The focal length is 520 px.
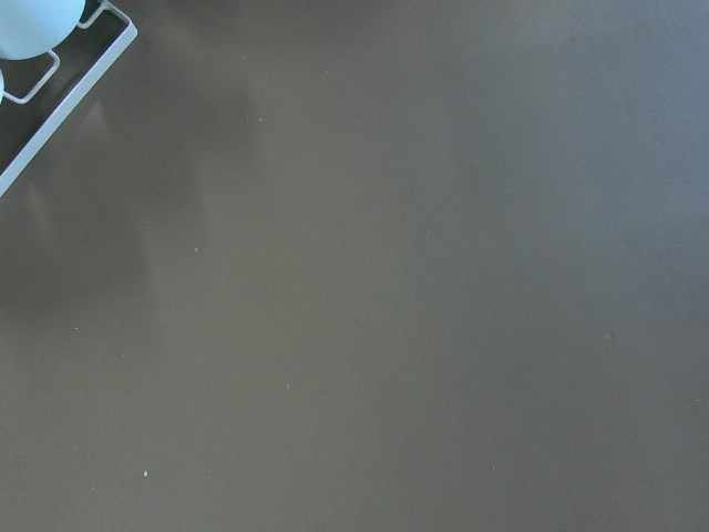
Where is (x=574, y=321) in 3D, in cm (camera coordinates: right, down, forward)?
(17.0, 4.1, 40.0)

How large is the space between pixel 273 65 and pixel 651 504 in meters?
0.446

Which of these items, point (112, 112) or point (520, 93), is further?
point (520, 93)

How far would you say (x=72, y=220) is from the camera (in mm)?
378

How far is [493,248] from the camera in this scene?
40.0 centimetres

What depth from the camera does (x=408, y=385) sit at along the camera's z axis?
0.386 metres

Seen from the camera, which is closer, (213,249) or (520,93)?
(213,249)

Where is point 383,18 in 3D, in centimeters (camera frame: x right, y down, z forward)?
(2.3, -19.9, 40.9)

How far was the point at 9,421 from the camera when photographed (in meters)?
0.362

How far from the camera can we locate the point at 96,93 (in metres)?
0.387

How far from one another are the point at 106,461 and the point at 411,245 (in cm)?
27.0

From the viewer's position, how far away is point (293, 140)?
0.395m

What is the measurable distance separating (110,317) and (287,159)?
175mm

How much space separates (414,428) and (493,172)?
206mm

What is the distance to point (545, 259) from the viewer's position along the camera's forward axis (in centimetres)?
40.2

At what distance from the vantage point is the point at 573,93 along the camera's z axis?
41.6 centimetres

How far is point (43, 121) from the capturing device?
1.238 ft

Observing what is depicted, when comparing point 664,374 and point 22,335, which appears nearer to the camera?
point 22,335

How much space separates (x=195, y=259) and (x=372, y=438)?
0.186 meters

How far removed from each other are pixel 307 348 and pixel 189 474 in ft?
0.399

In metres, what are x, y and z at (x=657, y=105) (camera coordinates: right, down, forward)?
(0.248, -0.134, 0.421)
